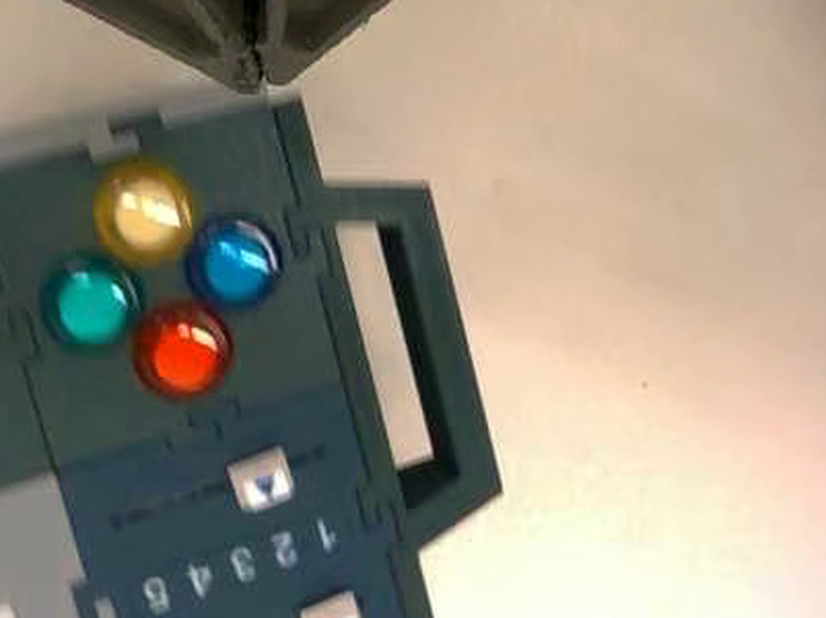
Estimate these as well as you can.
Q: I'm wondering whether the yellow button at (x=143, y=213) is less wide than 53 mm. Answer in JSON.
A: {"value": true}
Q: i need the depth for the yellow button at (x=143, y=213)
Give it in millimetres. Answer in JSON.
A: {"value_mm": 277}
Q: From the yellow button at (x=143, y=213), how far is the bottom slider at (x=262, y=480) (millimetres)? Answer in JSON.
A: {"value_mm": 94}
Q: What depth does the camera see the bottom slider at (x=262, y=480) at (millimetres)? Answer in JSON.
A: {"value_mm": 281}
